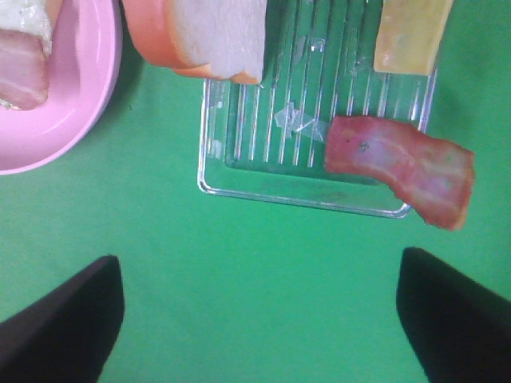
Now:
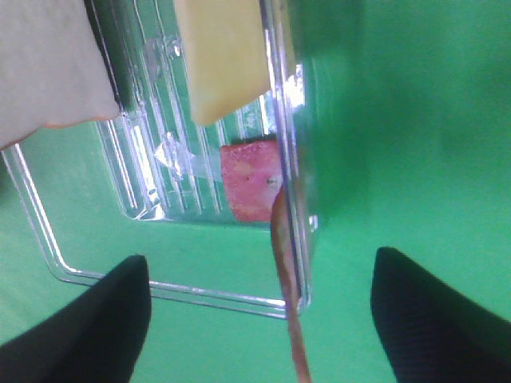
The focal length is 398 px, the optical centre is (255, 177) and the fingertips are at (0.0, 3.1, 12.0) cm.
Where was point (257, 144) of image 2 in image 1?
[364, 117]
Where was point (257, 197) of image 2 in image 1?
[348, 155]
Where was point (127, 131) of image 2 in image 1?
[256, 97]
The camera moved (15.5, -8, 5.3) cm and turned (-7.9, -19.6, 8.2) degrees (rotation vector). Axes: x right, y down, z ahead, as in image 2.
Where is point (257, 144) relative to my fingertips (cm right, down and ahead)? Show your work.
In image 1: (364, 117)
Lens distortion: small
With the camera's turn undone = (364, 117) rotated by (7.9, 19.6, -8.2) degrees = (523, 13)
Shift in x = 523 - 257 = 266 px
Pixels from centre = 523 - 255 = 268 px
Depth = (focal length * move right - pixels from centre * move ahead) / shift = (398 * 15.5 - 268 * 5.3) / 266 = (6169 - 1420.4) / 266 = 4748.6 / 266 = 17.9 cm
Right of the camera = (x - centre x) * depth / focal length = (257 - 255) * 17.9 / 398 = 0.1 cm
Down from the camera = (y - centre y) * depth / focal length = (144 - 177) * 17.9 / 398 = -1.5 cm
From the fingertips = (right, down, depth) - fingertips = (0.1, -1.5, 17.9) - (0.0, 3.1, 12.0) = (0.1, -4.6, 5.9) cm
If I closed now, would that point be between the fingertips? no
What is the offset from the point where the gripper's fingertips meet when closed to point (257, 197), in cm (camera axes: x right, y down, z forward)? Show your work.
In image 1: (348, 155)
Lens distortion: small
With the camera's turn undone = (348, 155) rotated by (7.9, 19.6, -8.2) degrees = (505, 64)
Shift in x = 505 - 257 = 248 px
Pixels from centre = 505 - 255 = 250 px
Depth = (focal length * move right - pixels from centre * move ahead) / shift = (398 * 15.5 - 250 * 5.3) / 248 = (6169 - 1325) / 248 = 4844 / 248 = 19.5 cm
Right of the camera = (x - centre x) * depth / focal length = (257 - 255) * 19.5 / 398 = 0.1 cm
Down from the camera = (y - centre y) * depth / focal length = (197 - 177) * 19.5 / 398 = 1.0 cm
From the fingertips = (right, down, depth) - fingertips = (0.1, 1.0, 19.5) - (0.0, 3.1, 12.0) = (0.1, -2.1, 7.5) cm
If I closed now, would that point be between the fingertips? no
